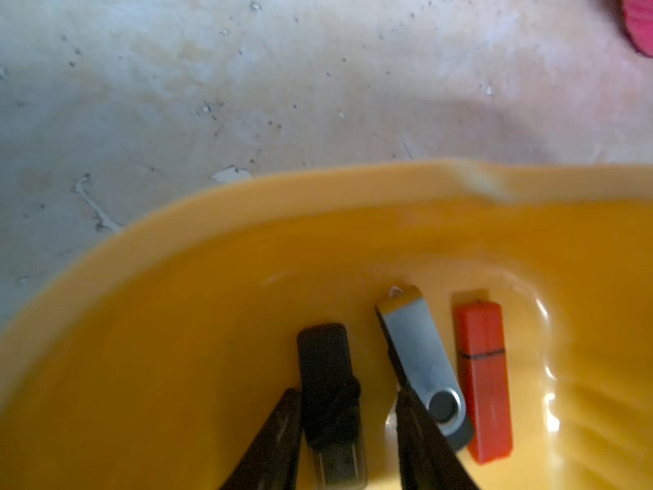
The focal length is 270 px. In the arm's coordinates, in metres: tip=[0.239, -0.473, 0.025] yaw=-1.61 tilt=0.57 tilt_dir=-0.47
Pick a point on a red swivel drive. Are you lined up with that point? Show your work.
Red swivel drive: pixel (478, 317)
Spot straight below the gripper: (355, 400)
Offset right in the picture ≈ 0.046 m
Offset up in the picture ≈ 0.025 m
Picture right, in the arm's axes = (cos(yaw), sin(yaw)) = (cos(-1.61), sin(-1.61)) = (-0.039, -0.999)
Picture up, in the arm's axes = (-sin(yaw), cos(yaw)) = (0.999, -0.039)
Move = offset right × picture right + offset up × picture up = 0.046 × (-0.039, -0.999) + 0.025 × (0.999, -0.039) = (0.023, -0.047) m
Target = tip + move = (0.239, -0.473) + (0.023, -0.047) = (0.262, -0.520) m
Distance to move = √(0.023² + (-0.047)²) = 0.052 m
Lined up (within 0.02 m)? 0.052 ≥ 0.02, so no
